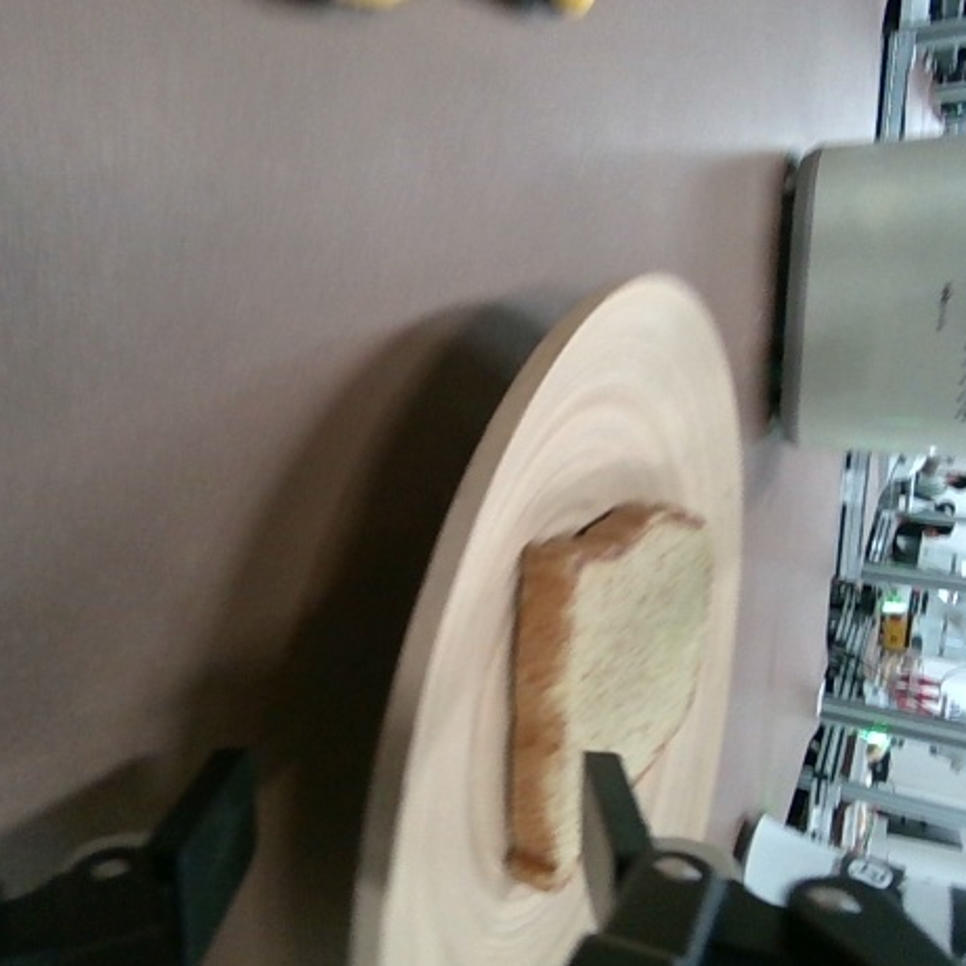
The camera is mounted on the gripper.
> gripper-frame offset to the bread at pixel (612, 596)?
5.5 centimeters right; 2.8 centimeters up; 9.1 centimeters forward.
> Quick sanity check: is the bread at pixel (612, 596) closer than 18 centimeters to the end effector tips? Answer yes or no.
Yes.
